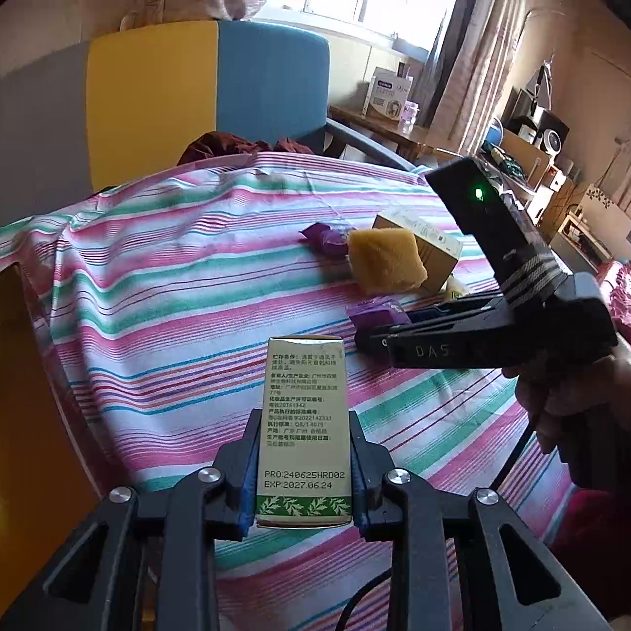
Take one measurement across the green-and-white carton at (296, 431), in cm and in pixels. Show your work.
Physical size: about 3.0 cm
Edges: (260, 431), (349, 431)
Size in the image = 349 - 260 = 89 px
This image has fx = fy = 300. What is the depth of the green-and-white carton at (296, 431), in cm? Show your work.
Distance = focal length * physical size / size in the image = 300 * 3.0 / 89 = 10.1 cm
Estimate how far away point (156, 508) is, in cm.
6.5
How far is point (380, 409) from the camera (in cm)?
19.9
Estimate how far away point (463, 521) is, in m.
0.061
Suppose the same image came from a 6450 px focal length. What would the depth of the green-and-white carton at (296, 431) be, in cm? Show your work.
Distance = focal length * physical size / size in the image = 6450 * 3.0 / 89 = 217.4 cm
